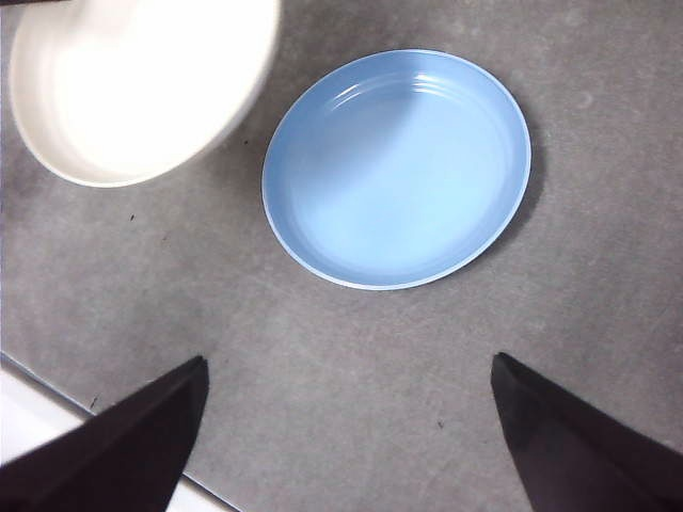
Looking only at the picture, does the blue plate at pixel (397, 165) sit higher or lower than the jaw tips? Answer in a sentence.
The blue plate at pixel (397, 165) is higher in the picture.
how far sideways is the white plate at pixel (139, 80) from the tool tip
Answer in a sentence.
The side-to-side move that centers the gripper on the white plate at pixel (139, 80) is 0.154 metres left.
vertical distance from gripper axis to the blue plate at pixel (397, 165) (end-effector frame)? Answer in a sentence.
In the tool frame, the up-or-down offset from the tool line to the blue plate at pixel (397, 165) is 0.001 metres up.
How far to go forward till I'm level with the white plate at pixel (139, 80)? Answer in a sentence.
The forward offset of the white plate at pixel (139, 80) from the gripper's fingertips along the approach axis is 0.270 metres.
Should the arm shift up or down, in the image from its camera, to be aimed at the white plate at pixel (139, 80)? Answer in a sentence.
Per the wrist feed, pointing the jaws at the white plate at pixel (139, 80) needs a move up.
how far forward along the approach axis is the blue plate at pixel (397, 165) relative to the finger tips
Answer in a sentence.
In the pointing direction, the distance still to close between the jaws and the blue plate at pixel (397, 165) is 0.271 metres.
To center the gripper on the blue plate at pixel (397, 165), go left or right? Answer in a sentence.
With respect to the fingers, the blue plate at pixel (397, 165) is located on the right.
